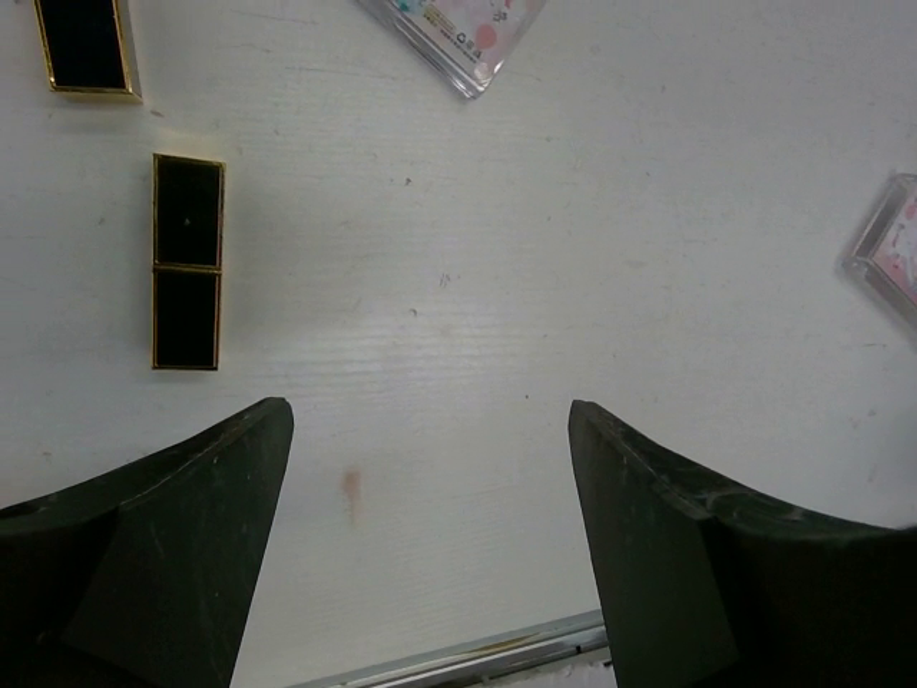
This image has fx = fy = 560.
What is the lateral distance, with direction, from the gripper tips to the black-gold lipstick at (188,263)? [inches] Just about 3.3 in to the left.
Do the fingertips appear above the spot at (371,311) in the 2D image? No.
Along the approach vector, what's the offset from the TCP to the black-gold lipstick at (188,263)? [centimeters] Still 6.3 cm.
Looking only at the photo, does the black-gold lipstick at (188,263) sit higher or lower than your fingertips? The black-gold lipstick at (188,263) is higher in the photo.
